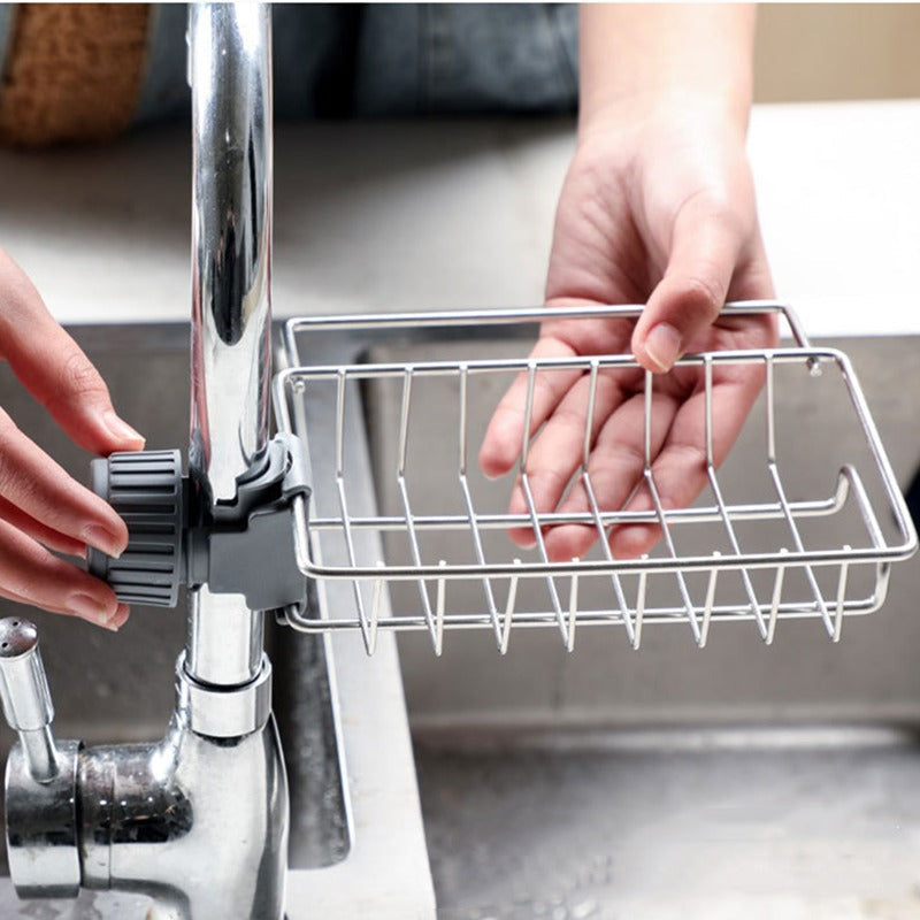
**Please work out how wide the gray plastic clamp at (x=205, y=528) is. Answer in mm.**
Approximately 45 mm.

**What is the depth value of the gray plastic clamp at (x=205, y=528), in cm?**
Approximately 73.6 cm.

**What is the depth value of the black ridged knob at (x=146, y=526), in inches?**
Approximately 28.7 in.

